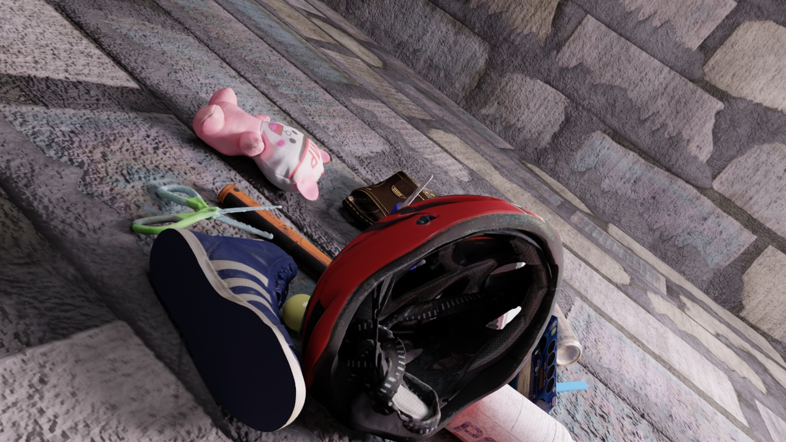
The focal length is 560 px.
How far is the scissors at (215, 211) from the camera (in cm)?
64.3
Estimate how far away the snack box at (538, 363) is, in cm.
71.6
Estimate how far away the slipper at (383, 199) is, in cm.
100.4
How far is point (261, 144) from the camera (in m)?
0.821
